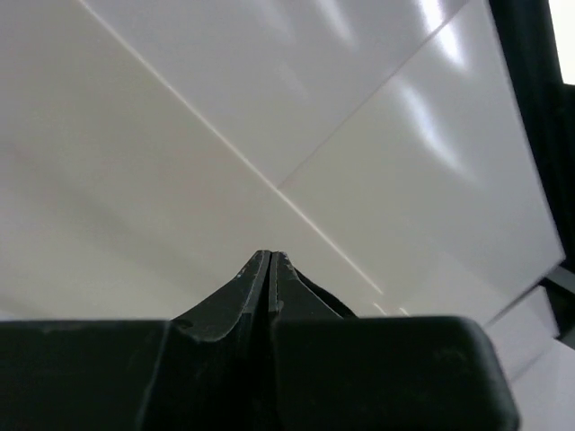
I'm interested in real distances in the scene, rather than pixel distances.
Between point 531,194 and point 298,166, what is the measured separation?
0.922 m

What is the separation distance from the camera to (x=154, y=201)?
68.7cm

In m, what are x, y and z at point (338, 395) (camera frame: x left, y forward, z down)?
(-0.005, 0.030, 0.015)

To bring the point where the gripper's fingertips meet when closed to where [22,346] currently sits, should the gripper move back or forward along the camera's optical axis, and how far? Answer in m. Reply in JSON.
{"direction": "back", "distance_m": 0.117}

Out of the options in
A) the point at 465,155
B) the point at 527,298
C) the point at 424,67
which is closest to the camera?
the point at 424,67

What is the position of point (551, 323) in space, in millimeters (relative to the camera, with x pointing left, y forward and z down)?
(-1370, 1755, 523)

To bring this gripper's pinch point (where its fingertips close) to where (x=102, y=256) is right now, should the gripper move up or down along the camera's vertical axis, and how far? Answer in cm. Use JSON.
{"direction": "down", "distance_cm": 5.5}

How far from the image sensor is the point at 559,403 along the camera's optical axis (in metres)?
1.695

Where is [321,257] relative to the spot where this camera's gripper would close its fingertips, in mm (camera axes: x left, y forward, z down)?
(-114, 797, 82)

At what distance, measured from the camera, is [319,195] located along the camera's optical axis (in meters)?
0.863

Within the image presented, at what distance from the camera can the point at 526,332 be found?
1.685 meters

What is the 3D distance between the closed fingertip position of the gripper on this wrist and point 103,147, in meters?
0.572

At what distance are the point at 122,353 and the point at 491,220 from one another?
136.7 cm

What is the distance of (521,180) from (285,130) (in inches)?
34.80

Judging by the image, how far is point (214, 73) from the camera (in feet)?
2.116

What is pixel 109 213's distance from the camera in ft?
2.173

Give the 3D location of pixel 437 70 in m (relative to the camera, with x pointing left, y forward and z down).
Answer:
(-0.377, 0.833, -0.360)

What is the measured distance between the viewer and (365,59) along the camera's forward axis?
2.462ft

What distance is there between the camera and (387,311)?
1.183 metres

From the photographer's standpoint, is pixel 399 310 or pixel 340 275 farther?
pixel 399 310

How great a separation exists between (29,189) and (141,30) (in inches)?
12.96

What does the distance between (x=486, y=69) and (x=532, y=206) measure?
61.3cm

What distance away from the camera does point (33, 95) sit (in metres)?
0.541

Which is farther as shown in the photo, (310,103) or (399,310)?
(399,310)

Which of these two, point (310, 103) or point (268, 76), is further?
point (310, 103)

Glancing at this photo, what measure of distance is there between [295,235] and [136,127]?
43.7cm

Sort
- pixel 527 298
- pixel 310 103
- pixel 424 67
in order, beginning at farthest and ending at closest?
pixel 527 298 → pixel 424 67 → pixel 310 103
